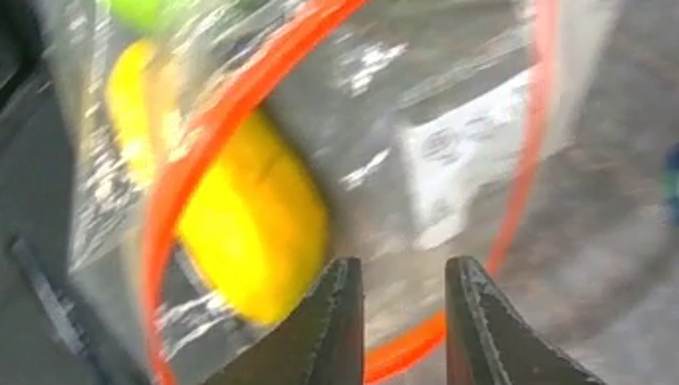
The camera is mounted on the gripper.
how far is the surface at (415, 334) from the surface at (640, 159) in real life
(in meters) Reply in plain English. Taking depth into account, the surface at (640, 159) and the surface at (415, 334) are 0.094 m apart.
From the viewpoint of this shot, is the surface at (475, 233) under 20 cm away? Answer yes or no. no
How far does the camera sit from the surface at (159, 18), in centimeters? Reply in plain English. The surface at (159, 18) lies at roughly 29.9 cm from the camera.
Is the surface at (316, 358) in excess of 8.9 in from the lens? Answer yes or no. no
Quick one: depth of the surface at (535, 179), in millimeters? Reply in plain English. In this image, the depth of the surface at (535, 179) is roughly 286 mm.
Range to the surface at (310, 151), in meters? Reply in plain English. The depth of the surface at (310, 151) is 0.326 m.
